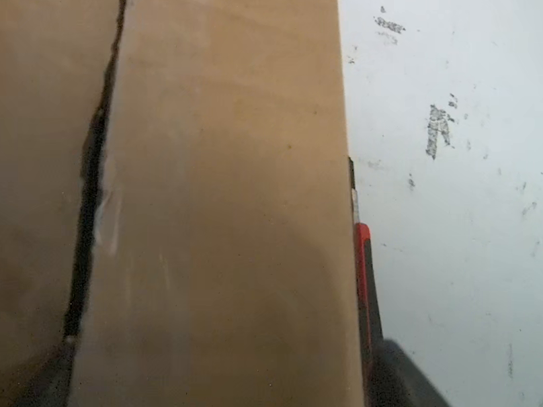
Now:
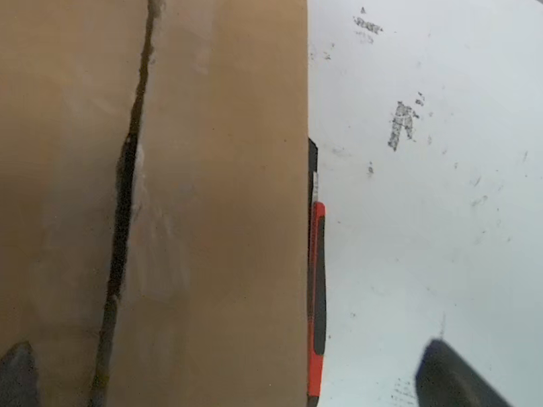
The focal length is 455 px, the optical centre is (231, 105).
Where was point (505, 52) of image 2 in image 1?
[531, 46]
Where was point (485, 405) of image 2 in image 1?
on the gripper
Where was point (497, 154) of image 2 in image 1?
[539, 155]
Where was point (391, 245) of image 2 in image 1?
[443, 266]
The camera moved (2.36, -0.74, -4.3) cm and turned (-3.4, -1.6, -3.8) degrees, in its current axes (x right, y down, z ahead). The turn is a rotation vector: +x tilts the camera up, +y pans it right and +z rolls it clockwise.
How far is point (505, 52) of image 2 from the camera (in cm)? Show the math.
Match in image 1: (531, 46)
Lens distortion: small
Without the rotation = (531, 46) rotated by (3.4, 1.6, 3.8) degrees = (556, 38)
Disparity in x = 556 - 505 = 51 px
Pixels from centre = 556 - 231 = 325 px
Depth = (focal length * move right - pixels from centre * move ahead) / disparity = (455 * 2.36 - 325 * (-4.3)) / 51 = (1073.8 - (-1397.5)) / 51 = 2471.3 / 51 = 48.5 cm
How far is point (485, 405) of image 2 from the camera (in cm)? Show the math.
Match in image 1: it moves with the camera, so can't triangulate
Depth by eye ~ 7.3 cm
